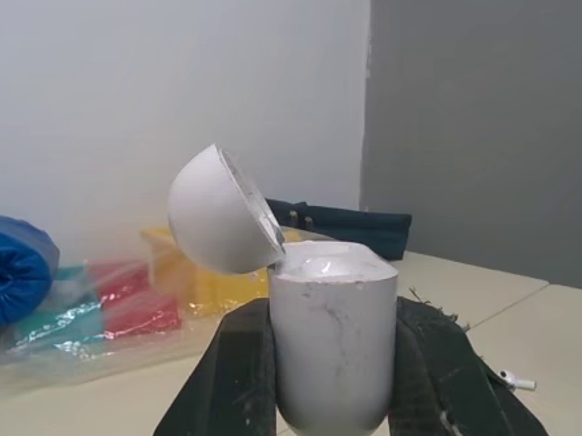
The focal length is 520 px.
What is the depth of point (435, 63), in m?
0.84
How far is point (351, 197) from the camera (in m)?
0.96
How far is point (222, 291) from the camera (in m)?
0.54
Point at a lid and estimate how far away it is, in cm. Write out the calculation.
Location: (223, 223)
Edge pixels: (185, 167), (253, 270)
Apparent span = √((253 − 185)² + (270 − 167)²) = 123 px
True span ≈ 1.9 cm
Distance from the camera = focal length × true span / apparent span = 520 × 1.9 / 123 = 8.0 cm
